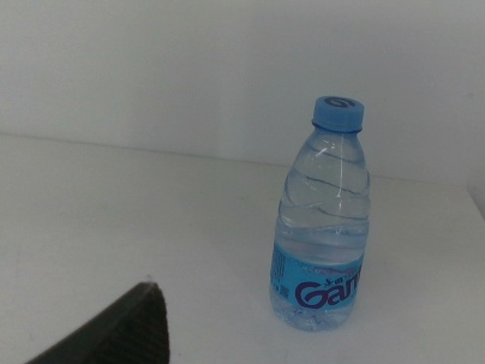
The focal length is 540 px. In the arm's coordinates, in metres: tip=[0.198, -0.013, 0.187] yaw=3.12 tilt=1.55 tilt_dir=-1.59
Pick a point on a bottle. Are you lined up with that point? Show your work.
Bottle: at (322, 225)
Going straight down, the gripper lands: below the picture
Gap right in the picture: about 0.013 m
Gap up in the picture: about 0.219 m
Picture right, in the arm's axes = (cos(yaw), sin(yaw)) = (cos(3.12), sin(3.12)) = (-1.000, 0.022)
Picture up, in the arm's axes = (-sin(yaw), cos(yaw)) = (-0.022, -1.000)
Move = gap right * picture right + gap up * picture up = 0.013 * (-1.000, 0.022) + 0.219 * (-0.022, -1.000) = (-0.018, -0.219) m
Target = tip + move = (0.198, -0.013) + (-0.018, -0.219) = (0.180, -0.232) m
Length of the move = sqrt((-0.018)^2 + (-0.219)^2) = 0.220 m
Lined up (within 0.02 m)? 0.220 >= 0.02, so no
